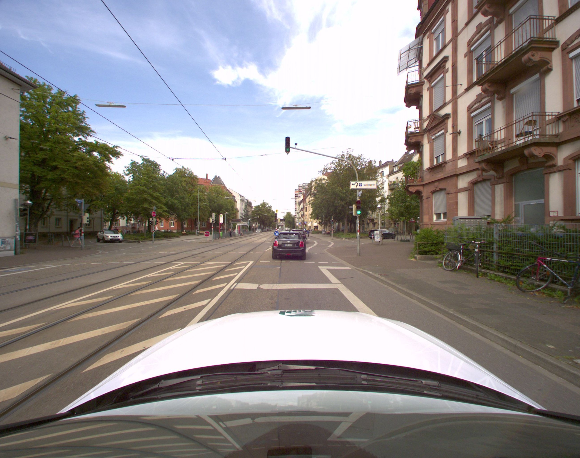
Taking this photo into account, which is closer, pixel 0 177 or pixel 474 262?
pixel 474 262

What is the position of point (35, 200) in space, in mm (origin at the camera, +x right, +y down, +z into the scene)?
(-23382, -2435, 19609)

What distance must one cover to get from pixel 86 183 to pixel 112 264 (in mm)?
16054

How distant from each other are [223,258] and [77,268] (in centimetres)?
558

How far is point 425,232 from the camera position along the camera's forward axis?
10.3 metres

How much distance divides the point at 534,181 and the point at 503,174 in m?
1.16

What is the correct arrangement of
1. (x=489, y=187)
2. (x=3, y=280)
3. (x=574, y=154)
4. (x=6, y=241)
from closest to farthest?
(x=3, y=280) → (x=574, y=154) → (x=489, y=187) → (x=6, y=241)

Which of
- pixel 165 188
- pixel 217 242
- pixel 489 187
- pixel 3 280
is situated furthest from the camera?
pixel 165 188

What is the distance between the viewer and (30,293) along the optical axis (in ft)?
17.1

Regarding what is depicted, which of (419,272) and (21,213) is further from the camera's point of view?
(21,213)

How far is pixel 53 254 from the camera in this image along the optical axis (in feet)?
44.7

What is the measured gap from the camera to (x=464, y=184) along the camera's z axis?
40.6ft

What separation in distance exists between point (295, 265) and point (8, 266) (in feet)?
42.6

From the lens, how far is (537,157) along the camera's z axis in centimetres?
824

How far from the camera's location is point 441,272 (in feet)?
23.2

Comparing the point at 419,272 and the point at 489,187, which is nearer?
the point at 419,272

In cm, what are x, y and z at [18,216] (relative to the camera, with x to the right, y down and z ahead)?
(-1626, -64, 1280)

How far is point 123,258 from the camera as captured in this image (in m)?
11.3

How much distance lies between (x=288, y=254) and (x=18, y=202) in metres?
16.4

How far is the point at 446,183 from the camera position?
44.5 ft

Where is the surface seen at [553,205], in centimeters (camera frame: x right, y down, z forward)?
(994, -84, 832)

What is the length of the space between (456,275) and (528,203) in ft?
21.0

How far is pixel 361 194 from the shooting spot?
3049 cm
